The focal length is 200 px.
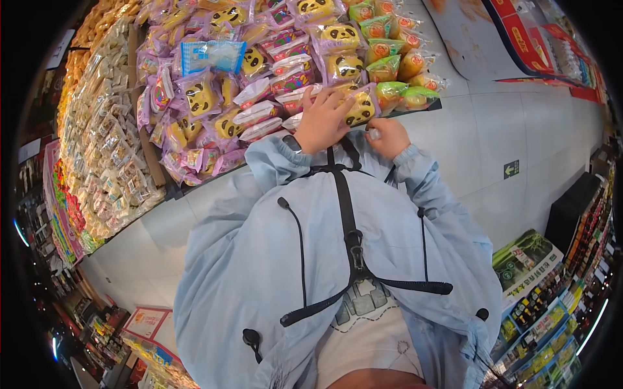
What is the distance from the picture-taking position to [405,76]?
0.390m

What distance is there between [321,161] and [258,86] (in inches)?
8.91

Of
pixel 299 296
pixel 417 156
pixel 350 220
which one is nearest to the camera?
pixel 299 296

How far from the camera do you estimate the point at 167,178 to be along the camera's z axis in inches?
18.80

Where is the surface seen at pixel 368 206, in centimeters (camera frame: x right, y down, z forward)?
(4.9, 0.4, 21.6)

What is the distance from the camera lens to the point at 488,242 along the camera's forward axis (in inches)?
9.85

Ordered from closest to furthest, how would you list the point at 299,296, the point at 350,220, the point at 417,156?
the point at 299,296 → the point at 350,220 → the point at 417,156

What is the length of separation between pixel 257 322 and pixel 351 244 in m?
0.118

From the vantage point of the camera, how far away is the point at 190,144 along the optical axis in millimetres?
464

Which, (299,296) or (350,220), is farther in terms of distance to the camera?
(350,220)

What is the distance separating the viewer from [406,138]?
0.363 metres

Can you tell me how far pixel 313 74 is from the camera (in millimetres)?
422

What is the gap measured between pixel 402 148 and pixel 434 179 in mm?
89

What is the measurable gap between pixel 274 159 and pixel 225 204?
111mm

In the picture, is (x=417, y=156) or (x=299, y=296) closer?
(x=299, y=296)

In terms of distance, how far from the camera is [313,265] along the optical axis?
17.9 cm

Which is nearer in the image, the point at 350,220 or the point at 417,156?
the point at 350,220

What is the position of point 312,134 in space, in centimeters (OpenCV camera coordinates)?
(-1.9, -11.9, 33.2)

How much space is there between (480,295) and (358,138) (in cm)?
46.8

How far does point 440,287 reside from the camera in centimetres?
11.8

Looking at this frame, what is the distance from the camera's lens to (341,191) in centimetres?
23.4

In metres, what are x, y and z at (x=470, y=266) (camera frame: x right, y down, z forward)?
(0.179, 0.077, 0.186)

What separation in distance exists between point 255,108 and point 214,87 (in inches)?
5.78
